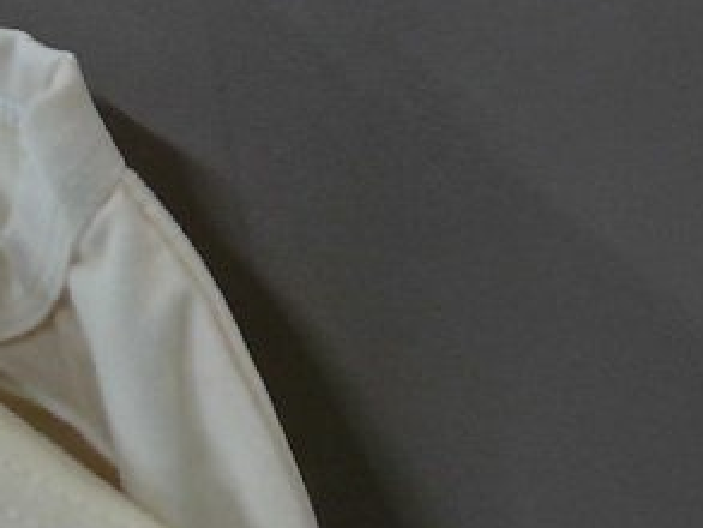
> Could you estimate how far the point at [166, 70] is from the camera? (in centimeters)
20
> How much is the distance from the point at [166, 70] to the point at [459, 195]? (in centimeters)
6
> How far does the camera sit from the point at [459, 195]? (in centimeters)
20
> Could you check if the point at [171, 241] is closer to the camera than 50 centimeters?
yes
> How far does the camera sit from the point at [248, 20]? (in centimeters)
19
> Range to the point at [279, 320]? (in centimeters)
20
